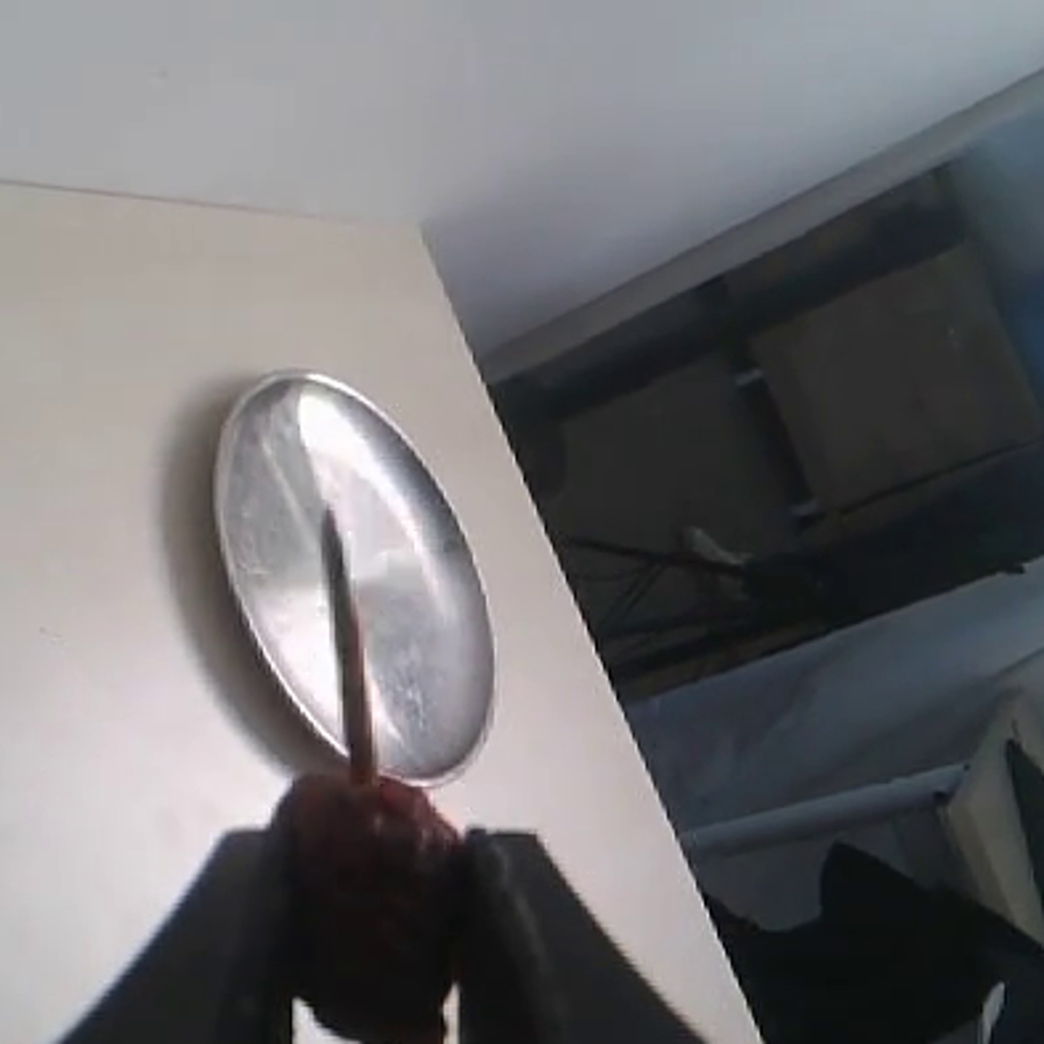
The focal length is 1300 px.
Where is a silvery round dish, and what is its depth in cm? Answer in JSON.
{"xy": [306, 444], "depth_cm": 61.6}
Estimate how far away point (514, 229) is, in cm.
94.8
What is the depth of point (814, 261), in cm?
219.4
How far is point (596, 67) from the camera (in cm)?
69.2
